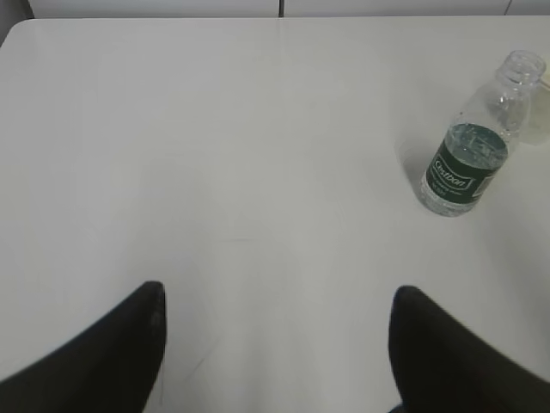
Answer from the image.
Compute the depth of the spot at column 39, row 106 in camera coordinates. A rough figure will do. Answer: about 54 cm
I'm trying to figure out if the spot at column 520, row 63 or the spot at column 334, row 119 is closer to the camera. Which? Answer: the spot at column 520, row 63
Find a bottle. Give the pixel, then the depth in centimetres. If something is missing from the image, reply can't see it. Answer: column 468, row 155, 38 cm
